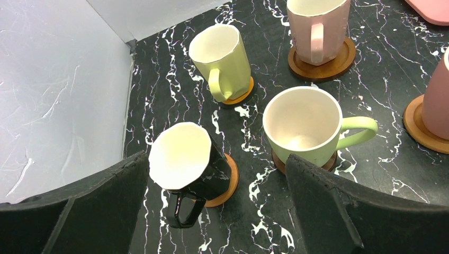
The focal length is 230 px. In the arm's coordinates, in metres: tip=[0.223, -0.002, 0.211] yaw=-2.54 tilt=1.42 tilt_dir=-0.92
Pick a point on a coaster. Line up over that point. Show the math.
Coaster: pixel (435, 143)
Going straight down, the gripper lands at: (267, 212)
Gap right in the image ≈ 0.214 m
Gap up in the image ≈ 0.064 m
Image right, in the arm's axes = (cos(yaw), sin(yaw)) = (cos(-2.54), sin(-2.54)) = (-0.824, -0.566)
Image up, in the arm's axes = (-sin(yaw), cos(yaw)) = (0.566, -0.824)
Move = gap right × image right + gap up × image up = 0.214 × (-0.824, -0.566) + 0.064 × (0.566, -0.824) = (-0.140, -0.174) m
Goal = tip + move = (0.223, -0.002) + (-0.140, -0.174) = (0.083, -0.176) m
Distance to move = √((-0.140)² + (-0.174)²) = 0.223 m
Lined up before the move (within 0.02 m)? 0.223 ≥ 0.02, so no
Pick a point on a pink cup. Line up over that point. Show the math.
Pink cup: pixel (317, 17)
Going straight down, the gripper lands at: (267, 212)
Gap right in the image ≈ 0.108 m
Gap up in the image ≈ 0.214 m
Image right, in the arm's axes = (cos(yaw), sin(yaw)) = (cos(-2.54), sin(-2.54)) = (-0.824, -0.566)
Image up, in the arm's axes = (-sin(yaw), cos(yaw)) = (0.566, -0.824)
Move = gap right × image right + gap up × image up = 0.108 × (-0.824, -0.566) + 0.214 × (0.566, -0.824) = (0.032, -0.237) m
Goal = tip + move = (0.223, -0.002) + (0.032, -0.237) = (0.255, -0.239) m
Distance to move = √(0.032² + (-0.237)²) = 0.239 m
Lined up before the move (within 0.02 m)? 0.239 ≥ 0.02, so no
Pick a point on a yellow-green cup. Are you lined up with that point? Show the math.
Yellow-green cup: pixel (306, 124)
Going straight down, the gripper lands at: (267, 212)
Gap right in the image ≈ 0.070 m
Gap up in the image ≈ 0.096 m
Image right, in the arm's axes = (cos(yaw), sin(yaw)) = (cos(-2.54), sin(-2.54)) = (-0.824, -0.566)
Image up, in the arm's axes = (-sin(yaw), cos(yaw)) = (0.566, -0.824)
Move = gap right × image right + gap up × image up = 0.070 × (-0.824, -0.566) + 0.096 × (0.566, -0.824) = (-0.003, -0.119) m
Goal = tip + move = (0.223, -0.002) + (-0.003, -0.119) = (0.220, -0.121) m
Distance to move = √((-0.003)² + (-0.119)²) = 0.119 m
Lined up (within 0.02 m)? 0.119 ≥ 0.02, so no
